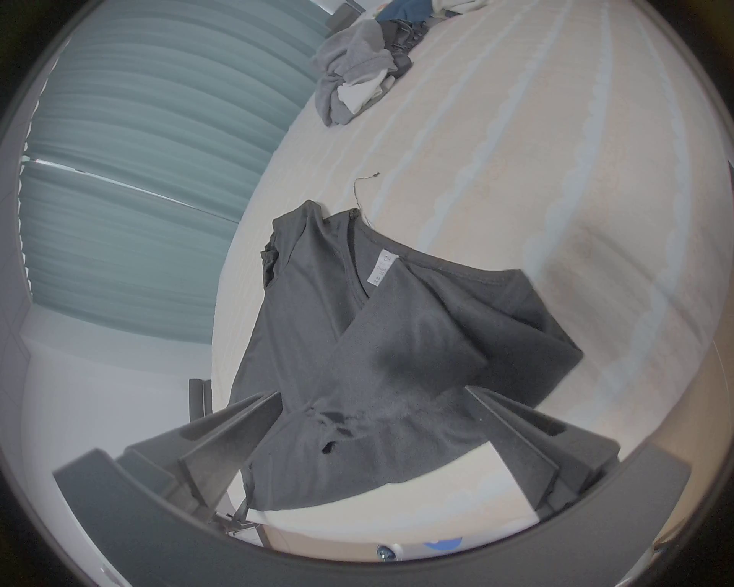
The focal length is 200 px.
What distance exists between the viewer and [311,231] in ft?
0.824

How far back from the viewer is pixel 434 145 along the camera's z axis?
6.30 inches

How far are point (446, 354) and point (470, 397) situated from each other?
3.2 cm

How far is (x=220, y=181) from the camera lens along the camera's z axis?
1132 mm

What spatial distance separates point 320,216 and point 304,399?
0.755 feet

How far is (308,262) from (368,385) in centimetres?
16.8

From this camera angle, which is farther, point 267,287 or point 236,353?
point 236,353

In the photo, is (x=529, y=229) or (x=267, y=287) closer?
(x=529, y=229)

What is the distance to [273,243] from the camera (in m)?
0.393

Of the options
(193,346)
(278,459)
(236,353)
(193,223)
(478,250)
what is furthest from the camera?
(193,346)

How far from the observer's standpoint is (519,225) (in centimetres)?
10.2

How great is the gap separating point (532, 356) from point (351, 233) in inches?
7.52

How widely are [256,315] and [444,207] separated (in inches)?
16.28

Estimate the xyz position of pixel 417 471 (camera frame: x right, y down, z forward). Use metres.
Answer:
(0.035, 0.121, 0.104)

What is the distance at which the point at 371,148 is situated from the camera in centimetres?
23.1

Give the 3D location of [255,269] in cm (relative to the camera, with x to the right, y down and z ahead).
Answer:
(-29.9, -6.5, 48.9)

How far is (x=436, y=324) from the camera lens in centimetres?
12.2

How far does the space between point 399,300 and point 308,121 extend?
0.776 meters

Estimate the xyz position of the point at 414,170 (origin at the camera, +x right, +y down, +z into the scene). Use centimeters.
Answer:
(4.7, -12.0, 17.2)

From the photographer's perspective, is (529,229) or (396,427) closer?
(529,229)

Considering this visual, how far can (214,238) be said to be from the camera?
1404 mm

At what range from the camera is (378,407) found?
0.448 feet

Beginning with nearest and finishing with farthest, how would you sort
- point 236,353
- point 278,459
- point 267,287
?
point 278,459 → point 267,287 → point 236,353
